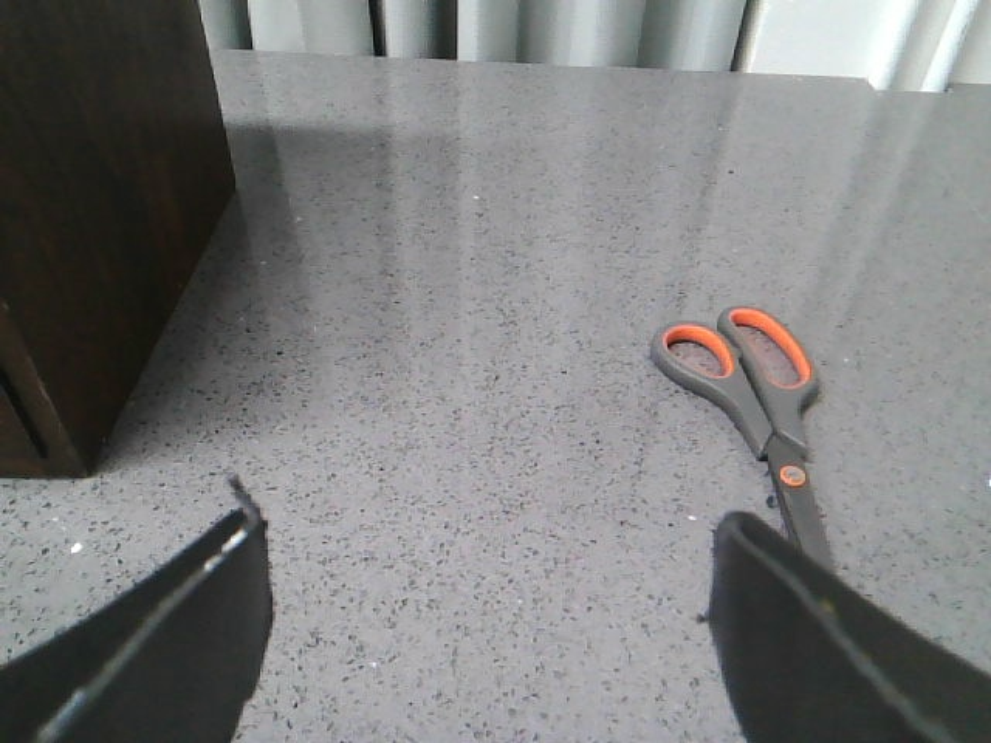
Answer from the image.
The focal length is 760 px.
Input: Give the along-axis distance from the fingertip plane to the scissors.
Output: 0.233 m.
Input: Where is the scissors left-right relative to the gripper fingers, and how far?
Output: Right by 0.130 m.
